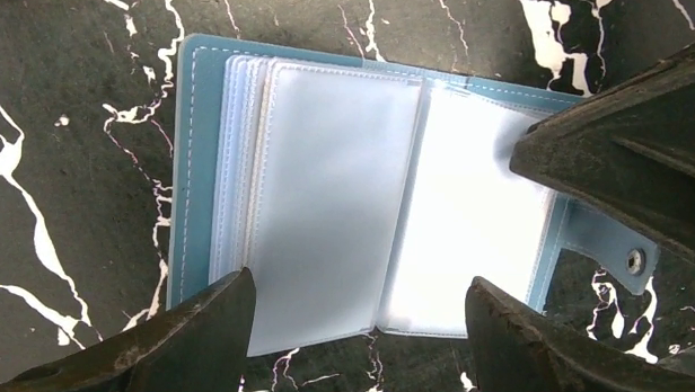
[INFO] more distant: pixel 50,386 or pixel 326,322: Pixel 326,322.
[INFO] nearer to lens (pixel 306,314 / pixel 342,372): Pixel 306,314.
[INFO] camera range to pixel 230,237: 16.9 cm.
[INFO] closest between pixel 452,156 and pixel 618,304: Pixel 452,156.
